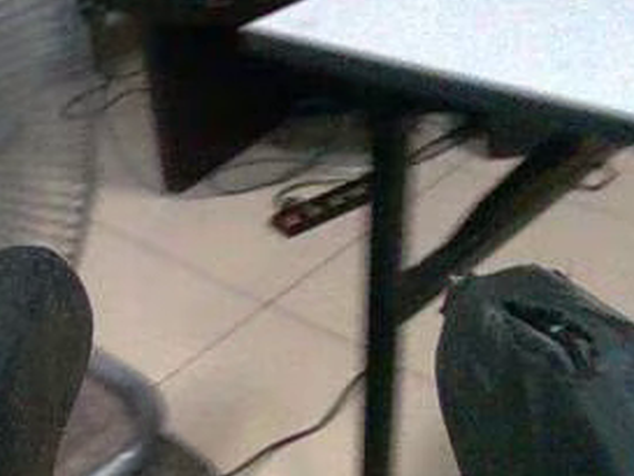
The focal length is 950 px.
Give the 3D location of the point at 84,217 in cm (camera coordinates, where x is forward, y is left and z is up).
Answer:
(57.9, 14.5, 1.3)

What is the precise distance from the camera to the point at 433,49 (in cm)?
53.1

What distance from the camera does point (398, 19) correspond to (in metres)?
0.57

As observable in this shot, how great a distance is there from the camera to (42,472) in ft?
0.25

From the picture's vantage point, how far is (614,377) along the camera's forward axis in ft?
0.25

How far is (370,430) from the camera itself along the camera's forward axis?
2.504 ft

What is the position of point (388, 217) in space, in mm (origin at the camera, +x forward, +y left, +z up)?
(654, -47, 14)

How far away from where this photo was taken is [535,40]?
530 mm

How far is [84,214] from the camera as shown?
57.9 cm

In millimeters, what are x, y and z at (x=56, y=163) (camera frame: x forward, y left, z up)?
(554, 156, 45)

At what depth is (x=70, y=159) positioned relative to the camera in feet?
1.82

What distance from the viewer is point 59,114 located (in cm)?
54.0
